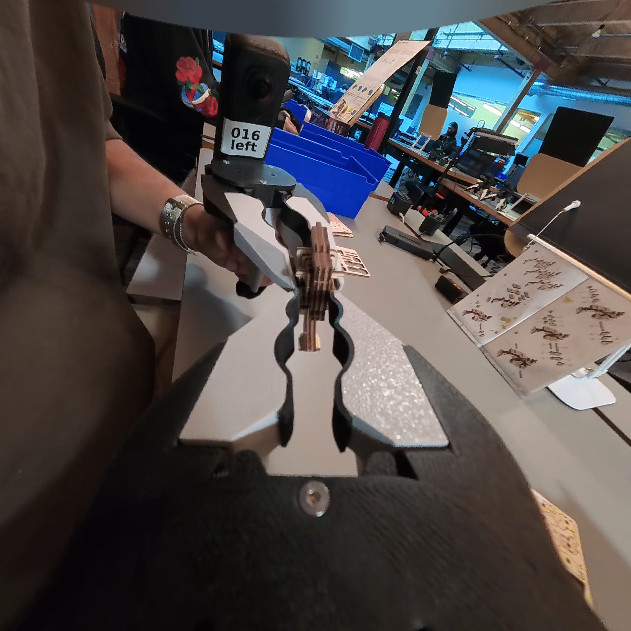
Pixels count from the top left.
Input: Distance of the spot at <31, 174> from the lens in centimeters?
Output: 14.5
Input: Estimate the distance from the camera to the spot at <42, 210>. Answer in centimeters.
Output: 18.1
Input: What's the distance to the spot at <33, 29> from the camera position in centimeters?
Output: 15.5
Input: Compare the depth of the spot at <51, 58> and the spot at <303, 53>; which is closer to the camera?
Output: spot at <51, 58>
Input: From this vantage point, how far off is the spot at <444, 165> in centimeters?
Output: 238.0
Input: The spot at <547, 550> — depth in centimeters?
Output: 4.7
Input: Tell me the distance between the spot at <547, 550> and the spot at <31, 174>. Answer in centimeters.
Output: 24.9
